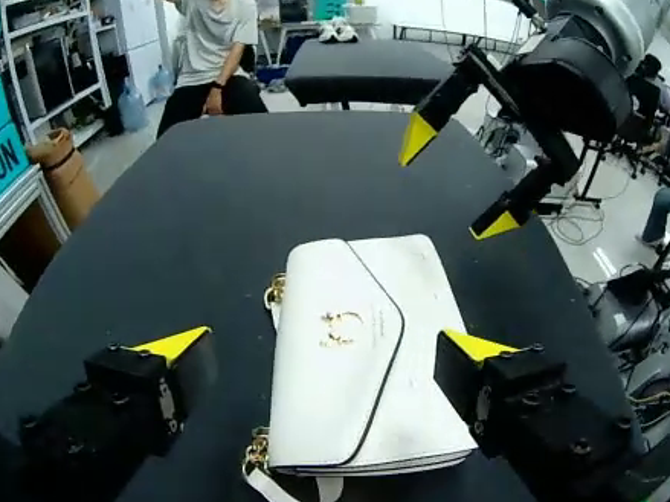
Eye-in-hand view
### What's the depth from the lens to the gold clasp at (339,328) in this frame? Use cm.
About 21.6 cm.

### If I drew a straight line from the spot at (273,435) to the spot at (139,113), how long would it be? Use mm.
About 3600 mm, straight-line.

